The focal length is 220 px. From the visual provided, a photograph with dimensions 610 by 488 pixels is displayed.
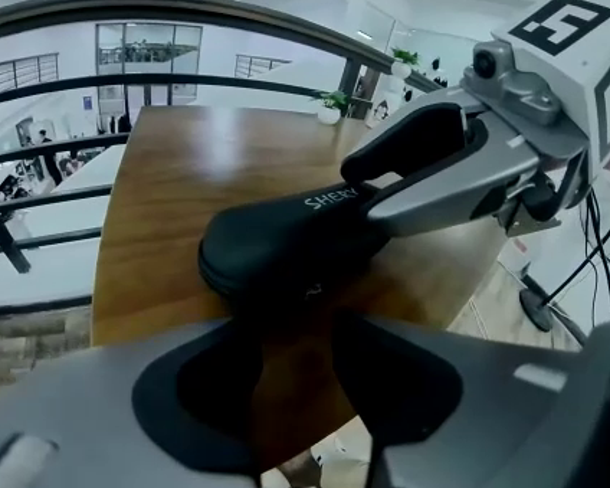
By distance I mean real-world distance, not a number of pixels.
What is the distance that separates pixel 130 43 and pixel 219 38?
96.93 inches

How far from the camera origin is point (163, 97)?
4.92 meters

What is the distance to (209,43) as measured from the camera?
409.6 cm

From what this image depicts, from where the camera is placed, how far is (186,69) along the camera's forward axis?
14.779 feet

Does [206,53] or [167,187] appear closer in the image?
[167,187]

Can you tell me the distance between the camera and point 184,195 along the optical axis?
175mm

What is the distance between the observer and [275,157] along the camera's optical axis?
0.921 feet

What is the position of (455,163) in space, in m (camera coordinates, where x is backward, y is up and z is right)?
(-0.096, 0.040, 0.080)

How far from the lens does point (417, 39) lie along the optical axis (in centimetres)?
292.0

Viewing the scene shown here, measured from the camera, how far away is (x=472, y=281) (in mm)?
188

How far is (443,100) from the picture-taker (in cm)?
12.5

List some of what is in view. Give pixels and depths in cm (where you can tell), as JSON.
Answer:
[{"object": "glasses case", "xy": [292, 239]}, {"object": "worktop", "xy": [164, 203], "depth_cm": 15.8}]

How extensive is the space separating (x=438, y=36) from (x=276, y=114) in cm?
493.0

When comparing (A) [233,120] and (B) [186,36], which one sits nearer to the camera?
(A) [233,120]

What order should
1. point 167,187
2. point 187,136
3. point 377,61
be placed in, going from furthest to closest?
point 377,61, point 187,136, point 167,187

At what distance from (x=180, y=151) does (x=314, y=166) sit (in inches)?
7.12

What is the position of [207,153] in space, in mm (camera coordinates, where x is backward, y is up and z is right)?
(-245, 114, -125)

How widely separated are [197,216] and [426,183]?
0.16 metres
